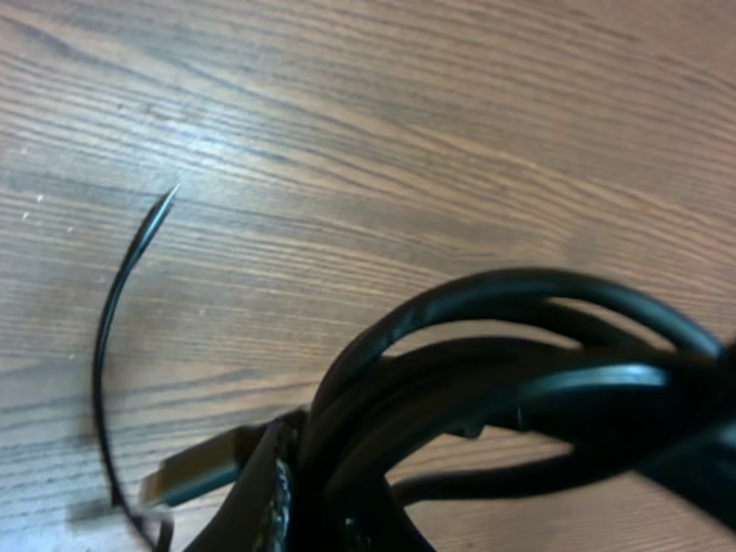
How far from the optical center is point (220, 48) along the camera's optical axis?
0.261 metres

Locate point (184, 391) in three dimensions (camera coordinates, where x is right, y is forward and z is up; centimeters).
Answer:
(-10.2, 26.8, -6.4)

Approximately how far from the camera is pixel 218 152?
26.6cm

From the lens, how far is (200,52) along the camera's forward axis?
0.842ft

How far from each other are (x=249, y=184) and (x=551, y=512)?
0.359 m

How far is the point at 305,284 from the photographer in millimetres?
298

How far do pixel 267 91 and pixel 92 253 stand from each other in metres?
0.129

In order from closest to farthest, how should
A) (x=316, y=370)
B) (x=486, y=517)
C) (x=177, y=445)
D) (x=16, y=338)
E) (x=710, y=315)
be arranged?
(x=16, y=338), (x=177, y=445), (x=316, y=370), (x=486, y=517), (x=710, y=315)

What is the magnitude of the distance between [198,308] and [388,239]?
127 mm

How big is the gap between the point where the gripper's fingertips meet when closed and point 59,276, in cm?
20.2

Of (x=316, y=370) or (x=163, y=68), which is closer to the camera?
(x=163, y=68)

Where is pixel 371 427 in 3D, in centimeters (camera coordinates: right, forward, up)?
(0.0, 8.2, -2.5)

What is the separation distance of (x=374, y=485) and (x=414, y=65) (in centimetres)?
30.2

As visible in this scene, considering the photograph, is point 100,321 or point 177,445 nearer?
point 100,321

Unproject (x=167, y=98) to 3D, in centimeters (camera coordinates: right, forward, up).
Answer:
(-10.5, 25.1, 9.2)

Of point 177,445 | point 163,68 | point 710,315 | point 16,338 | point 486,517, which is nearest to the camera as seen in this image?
point 16,338

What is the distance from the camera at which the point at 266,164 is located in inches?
11.01

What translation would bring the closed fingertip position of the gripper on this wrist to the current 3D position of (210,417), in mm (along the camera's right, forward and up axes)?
(-80, 182, -47)

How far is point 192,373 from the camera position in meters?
0.270

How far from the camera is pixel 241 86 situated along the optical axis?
26.9 cm

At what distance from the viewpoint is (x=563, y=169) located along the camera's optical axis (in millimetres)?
393

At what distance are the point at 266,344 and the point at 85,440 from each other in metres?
0.107

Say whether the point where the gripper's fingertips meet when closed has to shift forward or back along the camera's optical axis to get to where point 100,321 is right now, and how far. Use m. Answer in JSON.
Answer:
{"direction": "forward", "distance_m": 0.150}

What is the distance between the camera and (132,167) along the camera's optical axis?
24.5 cm

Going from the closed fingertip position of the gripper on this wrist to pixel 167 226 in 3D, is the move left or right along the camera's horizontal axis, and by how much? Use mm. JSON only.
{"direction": "left", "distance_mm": 97}

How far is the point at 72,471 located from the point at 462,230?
0.276 m

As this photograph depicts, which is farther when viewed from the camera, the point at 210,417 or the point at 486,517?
the point at 486,517
